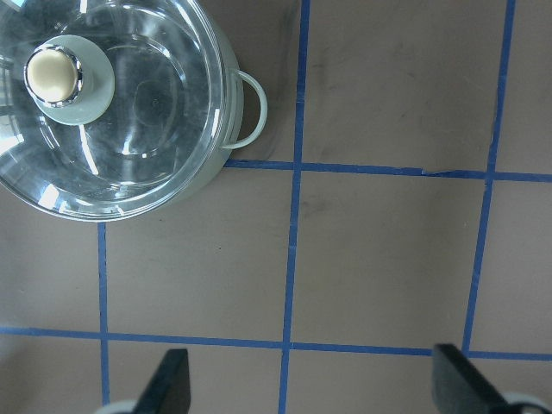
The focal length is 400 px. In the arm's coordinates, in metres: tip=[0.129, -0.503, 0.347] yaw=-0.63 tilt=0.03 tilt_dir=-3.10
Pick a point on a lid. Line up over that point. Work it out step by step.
Lid: at (112, 85)
Spot straight below the gripper: (295, 222)
Gap right in the picture ≈ -0.146 m
Gap up in the picture ≈ 0.140 m
Picture right, in the arm's axes = (cos(yaw), sin(yaw)) = (cos(-0.63), sin(-0.63)) = (0.808, -0.589)
Picture up, in the arm's axes = (-sin(yaw), cos(yaw)) = (0.589, 0.808)
Move = gap right · picture right + gap up · picture up = -0.146 · (0.808, -0.589) + 0.140 · (0.589, 0.808) = (-0.036, 0.199) m
Goal = tip + move = (0.129, -0.503) + (-0.036, 0.199) = (0.093, -0.304) m
Length of the move = √((-0.036)² + 0.199²) = 0.202 m
Lined up before the move (within 0.02 m)? 0.202 ≥ 0.02, so no
